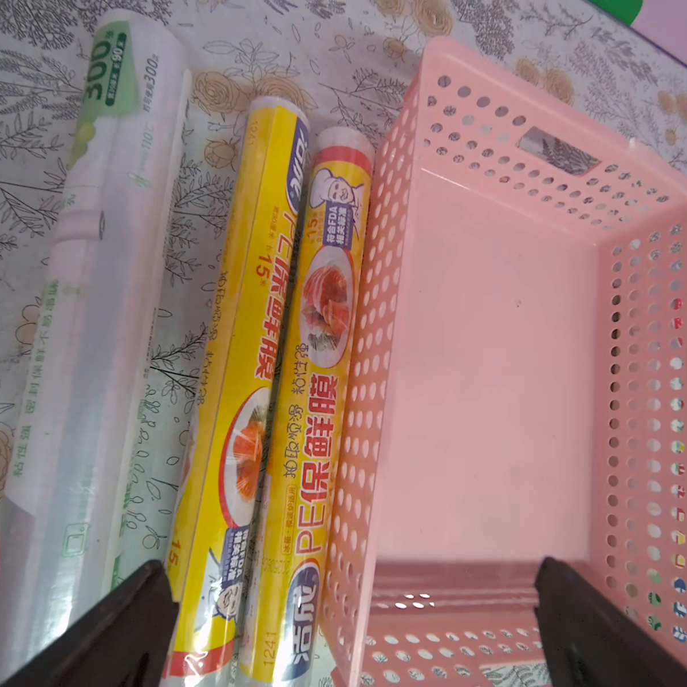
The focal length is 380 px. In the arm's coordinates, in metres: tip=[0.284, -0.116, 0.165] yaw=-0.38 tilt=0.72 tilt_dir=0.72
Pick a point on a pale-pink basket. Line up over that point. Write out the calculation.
Pale-pink basket: pixel (374, 356)
Spot straight below the gripper: (275, 490)
Offset right in the picture ≈ 0.045 m
Offset up in the picture ≈ 0.066 m
Picture right, in the arm's axes = (cos(yaw), sin(yaw)) = (cos(-0.38), sin(-0.38)) = (0.929, -0.371)
Picture up, in the arm's axes = (-sin(yaw), cos(yaw)) = (0.371, 0.929)
Move = offset right · picture right + offset up · picture up = 0.045 · (0.929, -0.371) + 0.066 · (0.371, 0.929) = (0.066, 0.045) m
New position = tip + move = (0.284, -0.116) + (0.066, 0.045) = (0.350, -0.071) m
Distance to move = √(0.066² + 0.045²) = 0.080 m
Lined up to begin with (within 0.02 m)? 0.080 ≥ 0.02, so no
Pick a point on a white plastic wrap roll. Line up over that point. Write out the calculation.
White plastic wrap roll: pixel (103, 298)
Spot straight below the gripper: (275, 490)
Offset right in the picture ≈ -0.083 m
Offset up in the picture ≈ 0.087 m
Picture right, in the arm's axes = (cos(yaw), sin(yaw)) = (cos(-0.38), sin(-0.38)) = (0.929, -0.371)
Picture up, in the arm's axes = (-sin(yaw), cos(yaw)) = (0.371, 0.929)
Move = offset right · picture right + offset up · picture up = -0.083 · (0.929, -0.371) + 0.087 · (0.371, 0.929) = (-0.045, 0.112) m
New position = tip + move = (0.284, -0.116) + (-0.045, 0.112) = (0.239, -0.004) m
Distance to move = √((-0.045)² + 0.112²) = 0.121 m
Lined up to begin with (within 0.02 m)? 0.121 ≥ 0.02, so no
